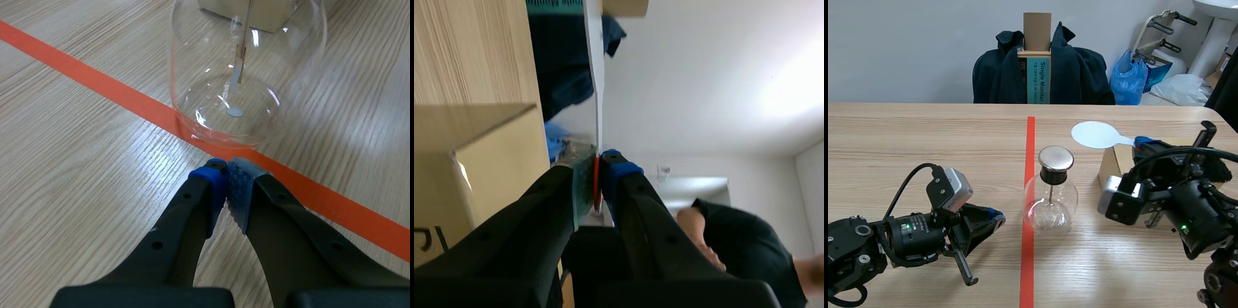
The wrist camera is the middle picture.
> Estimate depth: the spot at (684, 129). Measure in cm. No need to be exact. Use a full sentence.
The photo places the spot at (684, 129) at a depth of 197 centimetres.
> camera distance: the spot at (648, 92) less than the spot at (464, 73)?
no
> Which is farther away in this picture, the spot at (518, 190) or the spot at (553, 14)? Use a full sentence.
Measured from the camera, the farther of the spot at (518, 190) and the spot at (553, 14) is the spot at (553, 14).
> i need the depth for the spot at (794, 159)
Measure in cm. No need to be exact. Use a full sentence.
The depth at the spot at (794, 159) is 240 centimetres.
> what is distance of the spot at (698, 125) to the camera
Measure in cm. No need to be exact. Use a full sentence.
The spot at (698, 125) has a depth from the camera of 190 centimetres.
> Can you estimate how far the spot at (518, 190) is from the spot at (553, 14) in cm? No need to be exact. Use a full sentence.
Taking depth into account, the spot at (553, 14) and the spot at (518, 190) are 40 centimetres apart.
